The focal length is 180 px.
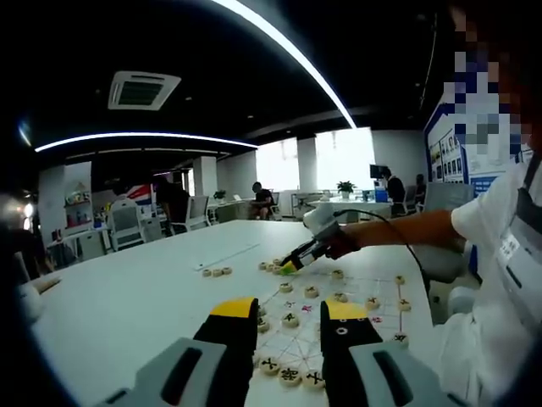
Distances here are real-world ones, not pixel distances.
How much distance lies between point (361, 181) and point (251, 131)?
335.3cm

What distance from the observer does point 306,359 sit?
0.177 m

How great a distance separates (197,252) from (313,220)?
0.478 meters

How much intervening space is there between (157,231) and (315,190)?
4028 mm

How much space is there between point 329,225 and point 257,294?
0.215 meters

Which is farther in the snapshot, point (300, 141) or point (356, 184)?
point (300, 141)

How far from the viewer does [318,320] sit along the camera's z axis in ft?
0.843

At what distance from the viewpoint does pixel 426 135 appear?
2996 millimetres

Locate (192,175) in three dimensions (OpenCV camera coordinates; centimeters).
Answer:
(-352.7, -167.4, 606.9)

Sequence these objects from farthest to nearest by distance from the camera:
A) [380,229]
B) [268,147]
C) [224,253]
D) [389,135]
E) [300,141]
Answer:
1. [268,147]
2. [300,141]
3. [389,135]
4. [224,253]
5. [380,229]

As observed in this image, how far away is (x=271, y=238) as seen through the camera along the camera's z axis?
773 mm

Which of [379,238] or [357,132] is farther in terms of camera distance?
[357,132]

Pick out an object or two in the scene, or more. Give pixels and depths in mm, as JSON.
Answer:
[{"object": "paper chessboard", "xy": [373, 292], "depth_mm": 311}]

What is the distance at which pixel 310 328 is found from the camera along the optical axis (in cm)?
23.8

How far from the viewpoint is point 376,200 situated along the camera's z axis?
2152 mm

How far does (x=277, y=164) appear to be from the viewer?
5.524 m

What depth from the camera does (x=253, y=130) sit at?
459.7 centimetres

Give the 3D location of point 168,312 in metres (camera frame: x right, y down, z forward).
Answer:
(-0.230, 0.182, 0.262)
